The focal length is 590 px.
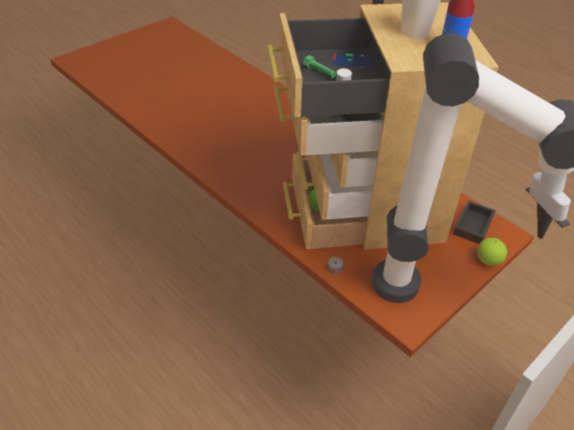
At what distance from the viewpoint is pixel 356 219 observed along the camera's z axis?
1566 mm

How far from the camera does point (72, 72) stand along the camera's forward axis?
2.070 metres

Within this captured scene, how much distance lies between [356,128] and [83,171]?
176.3cm

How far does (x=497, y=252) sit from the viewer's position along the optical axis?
142.5cm

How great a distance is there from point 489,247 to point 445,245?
12.2 cm

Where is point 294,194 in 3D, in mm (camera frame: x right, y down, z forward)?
(20, -58, 1648)

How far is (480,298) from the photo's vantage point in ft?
7.172

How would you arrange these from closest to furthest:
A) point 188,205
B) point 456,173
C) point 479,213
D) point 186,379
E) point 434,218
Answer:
point 456,173, point 434,218, point 479,213, point 186,379, point 188,205

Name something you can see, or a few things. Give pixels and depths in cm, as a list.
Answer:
- bolt [318, 66]: 130.9 cm
- card [351, 60]: 136.5 cm
- tray [474, 222]: 157.5 cm
- gear [335, 265]: 143.4 cm

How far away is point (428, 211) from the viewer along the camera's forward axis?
121.9 cm

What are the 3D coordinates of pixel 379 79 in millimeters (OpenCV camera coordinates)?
(184, -268, 1173)

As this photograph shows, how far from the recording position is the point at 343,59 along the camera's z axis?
1.367 meters

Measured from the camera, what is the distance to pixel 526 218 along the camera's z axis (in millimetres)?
2492

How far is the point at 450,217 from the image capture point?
1.461 m

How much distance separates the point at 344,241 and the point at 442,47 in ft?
2.034

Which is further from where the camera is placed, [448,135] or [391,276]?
[391,276]

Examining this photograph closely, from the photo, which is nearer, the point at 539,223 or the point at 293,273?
the point at 539,223

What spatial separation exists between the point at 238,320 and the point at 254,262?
0.275m
